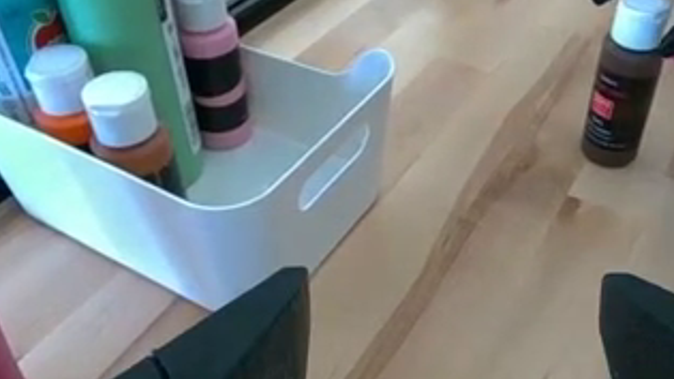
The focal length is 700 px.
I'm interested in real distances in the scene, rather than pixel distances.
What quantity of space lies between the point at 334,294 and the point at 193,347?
0.264 m

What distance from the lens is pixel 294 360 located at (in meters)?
0.097

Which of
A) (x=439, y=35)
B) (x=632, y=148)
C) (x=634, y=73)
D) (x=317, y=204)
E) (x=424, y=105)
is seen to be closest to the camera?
(x=317, y=204)

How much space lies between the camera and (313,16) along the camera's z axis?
1.798ft

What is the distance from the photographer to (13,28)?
0.314 metres

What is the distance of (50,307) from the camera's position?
0.346 metres

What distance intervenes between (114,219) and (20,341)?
7.3 centimetres

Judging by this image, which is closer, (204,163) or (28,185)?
(28,185)

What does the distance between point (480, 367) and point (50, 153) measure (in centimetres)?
21.0

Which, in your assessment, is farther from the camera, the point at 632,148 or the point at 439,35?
the point at 439,35

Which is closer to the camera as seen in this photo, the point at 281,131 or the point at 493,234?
the point at 493,234

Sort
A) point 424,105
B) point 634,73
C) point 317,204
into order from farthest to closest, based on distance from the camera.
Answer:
point 424,105
point 634,73
point 317,204

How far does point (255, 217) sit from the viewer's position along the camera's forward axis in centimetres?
27.8

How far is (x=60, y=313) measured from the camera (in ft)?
1.125

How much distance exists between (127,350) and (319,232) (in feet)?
0.335

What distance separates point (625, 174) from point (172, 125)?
0.839 feet

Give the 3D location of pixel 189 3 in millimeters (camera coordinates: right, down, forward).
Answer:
(-75, -96, 360)

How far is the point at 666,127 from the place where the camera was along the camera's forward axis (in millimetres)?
422

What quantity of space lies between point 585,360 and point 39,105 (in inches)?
10.56

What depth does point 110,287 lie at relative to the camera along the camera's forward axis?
1.156 feet

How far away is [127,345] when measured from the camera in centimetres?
32.6

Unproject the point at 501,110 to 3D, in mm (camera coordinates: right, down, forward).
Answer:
(108, -52, 446)

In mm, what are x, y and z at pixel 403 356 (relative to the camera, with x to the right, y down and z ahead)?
(30, 75, 312)
